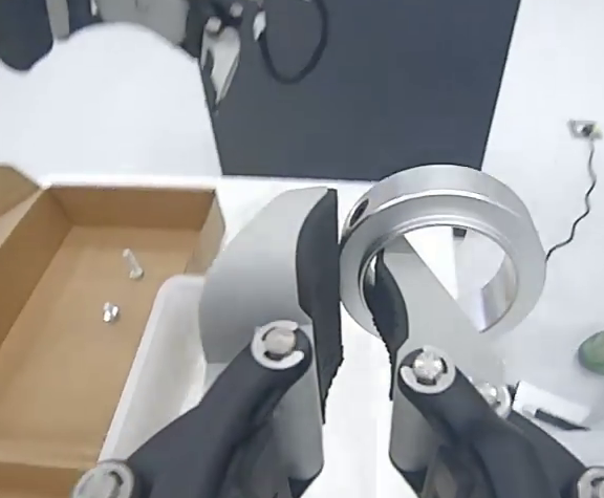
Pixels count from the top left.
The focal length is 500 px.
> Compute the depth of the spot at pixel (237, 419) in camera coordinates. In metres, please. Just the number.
0.08
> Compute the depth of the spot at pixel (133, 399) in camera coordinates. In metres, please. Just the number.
0.41
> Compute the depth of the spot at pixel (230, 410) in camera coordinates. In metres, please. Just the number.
0.08
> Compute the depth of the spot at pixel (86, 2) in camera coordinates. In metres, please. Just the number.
0.31
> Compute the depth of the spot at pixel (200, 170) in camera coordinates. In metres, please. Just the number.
1.91
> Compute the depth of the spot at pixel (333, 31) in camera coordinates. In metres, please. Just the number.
1.13
